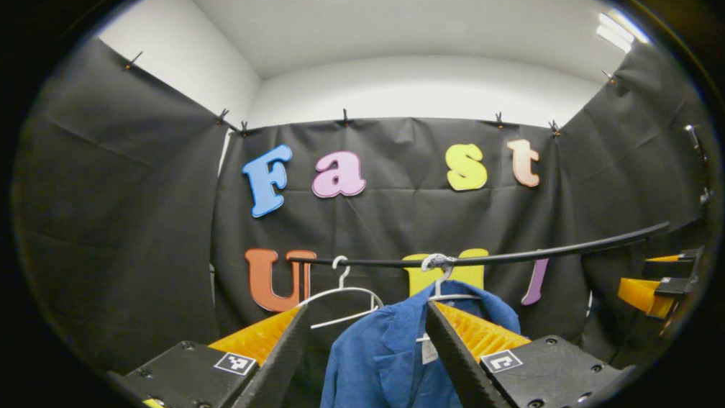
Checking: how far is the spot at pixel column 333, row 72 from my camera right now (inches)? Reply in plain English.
79.1 inches, roughly.
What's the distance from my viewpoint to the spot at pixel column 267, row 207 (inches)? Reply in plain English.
I'd estimate 35.0 inches.
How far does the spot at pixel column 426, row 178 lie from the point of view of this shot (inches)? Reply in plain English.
It's about 35.2 inches away.
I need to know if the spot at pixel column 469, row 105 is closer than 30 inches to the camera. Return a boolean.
False
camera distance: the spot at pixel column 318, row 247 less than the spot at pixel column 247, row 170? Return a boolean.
True
